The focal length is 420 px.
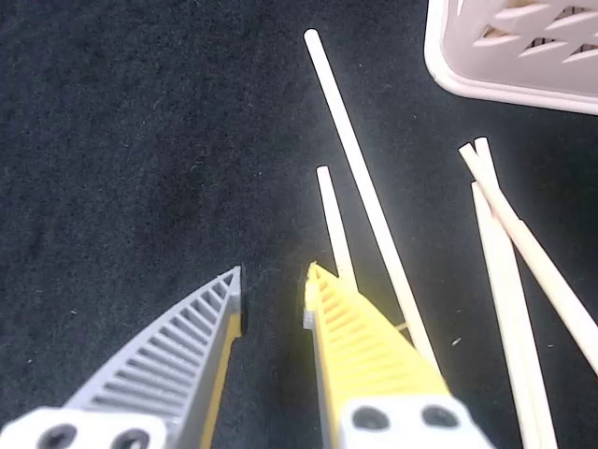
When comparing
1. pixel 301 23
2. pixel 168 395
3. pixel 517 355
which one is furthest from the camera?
pixel 301 23

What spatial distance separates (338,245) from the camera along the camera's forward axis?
0.527 feet

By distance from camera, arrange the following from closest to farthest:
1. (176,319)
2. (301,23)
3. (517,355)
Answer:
1. (176,319)
2. (517,355)
3. (301,23)

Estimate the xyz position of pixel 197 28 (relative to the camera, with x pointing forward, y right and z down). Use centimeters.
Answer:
(17.8, -3.8, -7.9)

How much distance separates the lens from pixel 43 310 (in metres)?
0.156

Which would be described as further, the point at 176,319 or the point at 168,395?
the point at 176,319

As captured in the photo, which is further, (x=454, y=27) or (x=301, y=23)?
(x=301, y=23)

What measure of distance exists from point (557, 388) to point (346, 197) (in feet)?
0.332

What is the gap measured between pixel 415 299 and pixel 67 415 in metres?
0.119

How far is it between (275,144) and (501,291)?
0.333 ft

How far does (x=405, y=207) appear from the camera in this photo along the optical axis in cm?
16.4

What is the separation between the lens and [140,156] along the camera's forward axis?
0.550ft

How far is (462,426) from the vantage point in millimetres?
71

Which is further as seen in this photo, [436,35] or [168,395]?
[436,35]

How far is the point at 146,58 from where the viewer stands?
0.175 m

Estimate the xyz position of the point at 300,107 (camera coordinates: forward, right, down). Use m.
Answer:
(0.171, 0.005, -0.045)

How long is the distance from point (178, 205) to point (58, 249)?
0.048m

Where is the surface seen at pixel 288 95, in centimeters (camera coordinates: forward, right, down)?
(17.2, 0.0, -5.0)

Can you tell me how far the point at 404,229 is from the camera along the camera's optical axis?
0.531ft

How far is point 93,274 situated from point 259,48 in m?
0.111

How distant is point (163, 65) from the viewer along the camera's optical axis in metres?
0.175

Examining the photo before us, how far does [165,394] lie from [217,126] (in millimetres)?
110

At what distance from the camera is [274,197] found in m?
0.164
